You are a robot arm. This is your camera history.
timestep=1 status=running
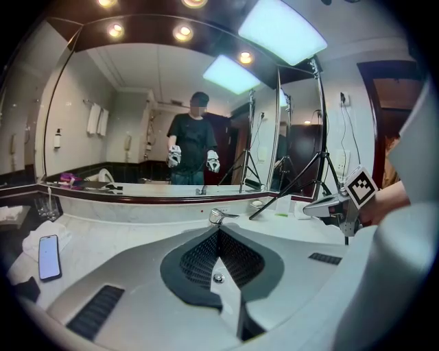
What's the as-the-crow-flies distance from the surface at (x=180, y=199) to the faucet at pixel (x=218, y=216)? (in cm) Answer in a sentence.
The actual distance between the surface at (x=180, y=199) and the faucet at pixel (x=218, y=216) is close to 17.4cm.
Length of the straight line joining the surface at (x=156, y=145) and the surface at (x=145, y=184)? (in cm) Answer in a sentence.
Measured point to point, the surface at (x=156, y=145) and the surface at (x=145, y=184) are 139.5cm apart.
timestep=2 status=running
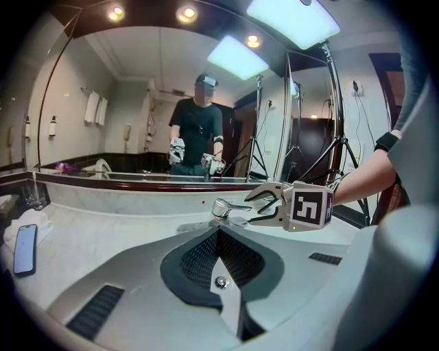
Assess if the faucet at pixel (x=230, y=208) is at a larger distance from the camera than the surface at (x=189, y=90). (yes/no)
no
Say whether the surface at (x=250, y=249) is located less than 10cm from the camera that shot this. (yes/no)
yes
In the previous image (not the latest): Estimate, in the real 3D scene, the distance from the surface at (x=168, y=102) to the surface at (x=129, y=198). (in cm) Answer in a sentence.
From the surface at (x=168, y=102) to the surface at (x=129, y=198) it is 214.3cm.
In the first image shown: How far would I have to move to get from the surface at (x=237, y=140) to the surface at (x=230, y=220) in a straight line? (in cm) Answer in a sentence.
The 3D distance between the surface at (x=237, y=140) and the surface at (x=230, y=220) comes to 204.6cm.
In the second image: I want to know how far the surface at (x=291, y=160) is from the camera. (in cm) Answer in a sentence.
The camera sees the surface at (x=291, y=160) at a depth of 80.2cm.
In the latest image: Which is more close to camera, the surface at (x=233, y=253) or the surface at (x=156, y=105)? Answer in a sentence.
Of the surface at (x=233, y=253) and the surface at (x=156, y=105), the shallower in depth is the surface at (x=233, y=253).
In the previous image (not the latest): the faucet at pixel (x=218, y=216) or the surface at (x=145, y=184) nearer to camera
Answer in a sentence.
In the depth comparison of the faucet at pixel (x=218, y=216) and the surface at (x=145, y=184), the closer one is the faucet at pixel (x=218, y=216).
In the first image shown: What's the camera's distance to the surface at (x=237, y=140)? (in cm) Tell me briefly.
From the lens, the surface at (x=237, y=140) is about 225.6cm away.
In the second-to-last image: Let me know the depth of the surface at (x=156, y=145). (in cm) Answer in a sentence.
The range from the camera to the surface at (x=156, y=145) is 191.0cm.
